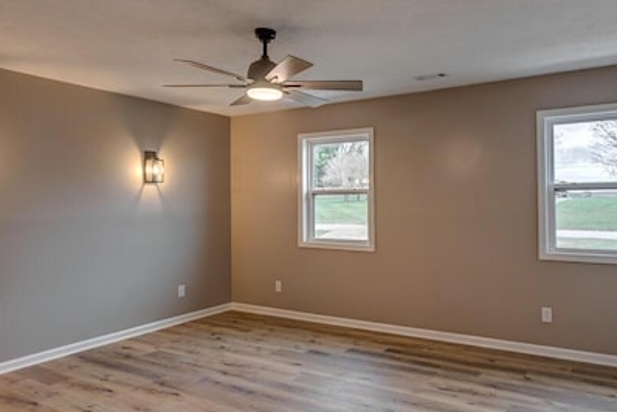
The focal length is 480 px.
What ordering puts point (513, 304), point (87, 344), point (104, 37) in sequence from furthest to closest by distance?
point (87, 344) → point (513, 304) → point (104, 37)

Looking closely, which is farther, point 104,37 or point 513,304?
point 513,304

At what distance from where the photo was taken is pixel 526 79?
4011 millimetres

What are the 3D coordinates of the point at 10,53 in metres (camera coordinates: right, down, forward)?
(-2.16, -1.13, 3.82)

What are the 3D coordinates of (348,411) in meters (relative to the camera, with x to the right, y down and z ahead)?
(0.28, 1.35, 3.20)

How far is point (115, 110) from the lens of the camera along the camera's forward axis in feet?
16.5

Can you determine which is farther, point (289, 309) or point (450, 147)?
point (289, 309)

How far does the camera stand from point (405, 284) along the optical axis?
481cm

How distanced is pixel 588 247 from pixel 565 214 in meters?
0.33

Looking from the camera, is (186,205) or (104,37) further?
(186,205)

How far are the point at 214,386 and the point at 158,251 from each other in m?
2.12

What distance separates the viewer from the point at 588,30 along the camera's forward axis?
288cm

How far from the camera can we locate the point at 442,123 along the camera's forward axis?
4525mm

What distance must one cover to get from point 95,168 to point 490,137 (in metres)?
3.76

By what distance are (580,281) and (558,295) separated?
8.7 inches

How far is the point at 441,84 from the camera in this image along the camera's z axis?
4381mm

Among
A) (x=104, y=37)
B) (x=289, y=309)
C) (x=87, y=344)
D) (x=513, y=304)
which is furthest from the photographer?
(x=289, y=309)

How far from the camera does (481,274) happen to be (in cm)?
430

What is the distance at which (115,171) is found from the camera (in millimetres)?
5044

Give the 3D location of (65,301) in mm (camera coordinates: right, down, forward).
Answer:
(-2149, 851, 4707)

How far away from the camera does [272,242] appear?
5893 mm

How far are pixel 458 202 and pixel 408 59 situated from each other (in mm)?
1508

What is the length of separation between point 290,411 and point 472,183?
8.28ft
